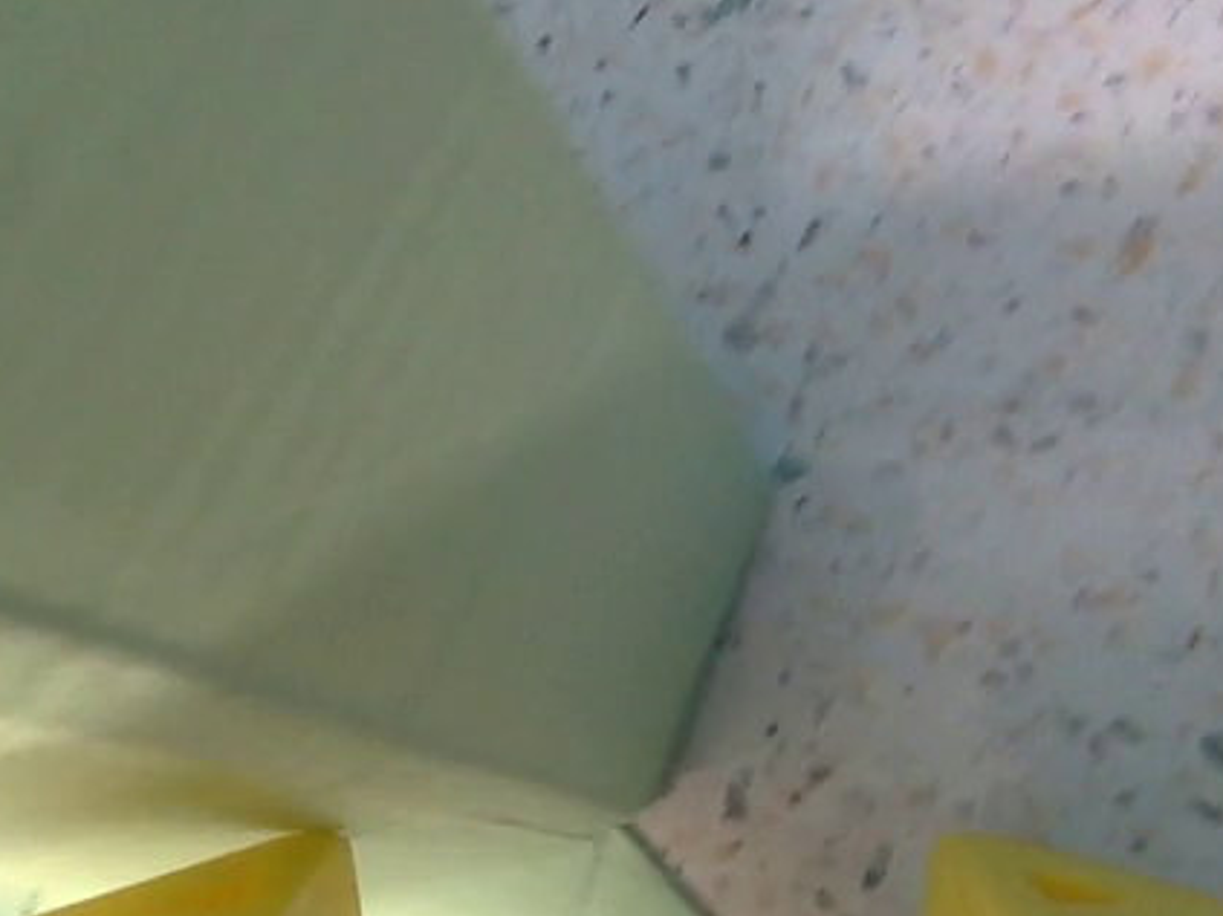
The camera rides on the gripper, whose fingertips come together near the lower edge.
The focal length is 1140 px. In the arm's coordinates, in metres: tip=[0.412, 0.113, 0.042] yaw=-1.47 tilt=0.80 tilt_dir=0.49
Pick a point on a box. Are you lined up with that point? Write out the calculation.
Box: pixel (328, 316)
Going straight down, the gripper lands at: (742, 864)
Error right in the image ≈ -0.001 m
Error up in the image ≈ 0.034 m
Image right, in the arm's axes = (cos(yaw), sin(yaw)) = (cos(-1.47), sin(-1.47)) = (0.101, -0.995)
Image up, in the arm's axes = (-sin(yaw), cos(yaw)) = (0.995, 0.101)
Move = error right * image right + error up * image up = -0.001 * (0.101, -0.995) + 0.034 * (0.995, 0.101) = (0.034, 0.004) m
Target = tip + move = (0.412, 0.113) + (0.034, 0.004) = (0.446, 0.117) m
Length of the move = sqrt(0.034^2 + 0.004^2) = 0.034 m
Lined up (within 0.02 m)? 0.034 >= 0.02, so no
